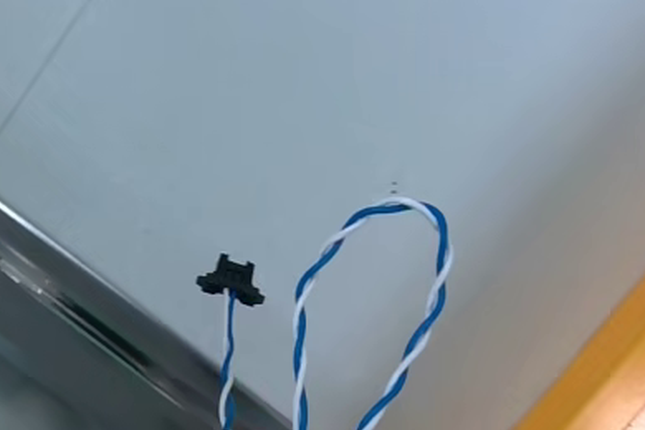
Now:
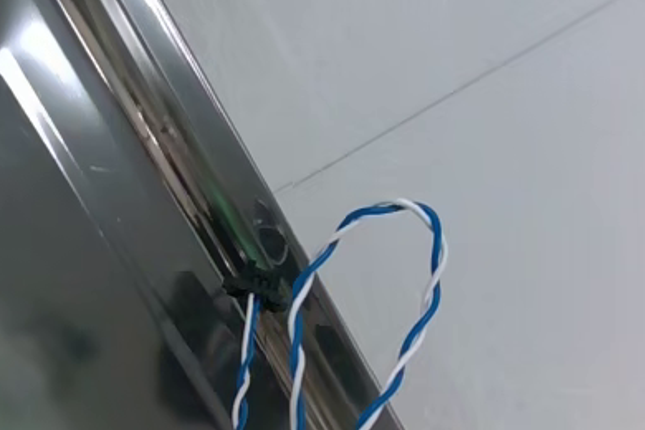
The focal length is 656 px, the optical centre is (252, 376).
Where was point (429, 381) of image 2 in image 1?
[179, 254]
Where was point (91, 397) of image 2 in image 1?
out of view
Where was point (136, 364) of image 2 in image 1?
out of view
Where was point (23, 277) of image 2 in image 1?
out of view
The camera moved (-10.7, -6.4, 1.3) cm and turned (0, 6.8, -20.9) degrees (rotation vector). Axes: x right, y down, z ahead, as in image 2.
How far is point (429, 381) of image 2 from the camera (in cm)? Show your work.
In image 1: (179, 254)
Lens distortion: small
Corrected for the turn = (179, 254) rotated by (0, -6.8, 20.9) degrees = (150, 220)
Disparity in x = 150 - 429 = -279 px
Pixels from centre = 150 - 252 = -102 px
Depth = (focal length * move right - pixels from centre * move ahead) / disparity = (656 * (-10.7) - (-102) * 1.3) / (-279) = (-7019.2 - (-132.6)) / (-279) = -6886.6 / (-279) = 24.7 cm
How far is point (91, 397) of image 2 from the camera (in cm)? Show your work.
In image 1: out of view, so can't triangulate
Depth: about 24.5 cm
